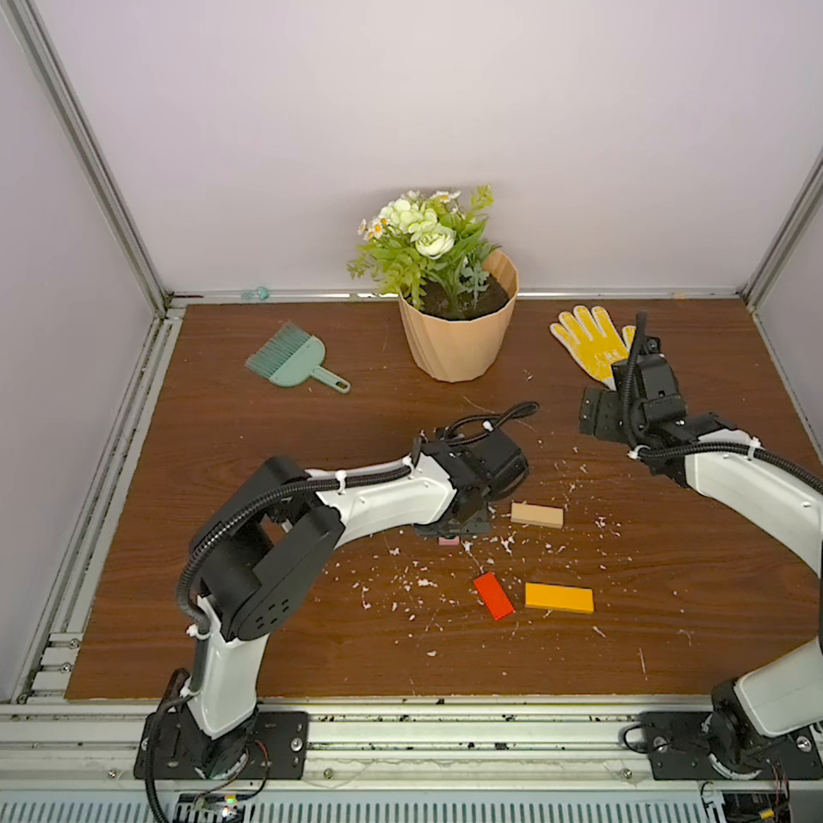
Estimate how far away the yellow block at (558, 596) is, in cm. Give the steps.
Edges: (524, 592), (593, 601)
Physical size ~ 9.3 cm
Size in the image = sqrt((593 - 524)**2 + (601 - 592)**2) = 70 px
Focal length ~ 620 px
Depth = focal length * physical size / size in the image = 620 * 9.3 / 70 = 82.4 cm
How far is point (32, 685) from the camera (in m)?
0.82
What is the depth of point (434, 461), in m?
0.68
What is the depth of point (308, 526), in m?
0.50
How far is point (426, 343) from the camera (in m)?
1.01
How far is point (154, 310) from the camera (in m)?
1.26
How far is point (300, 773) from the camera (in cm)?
73.2
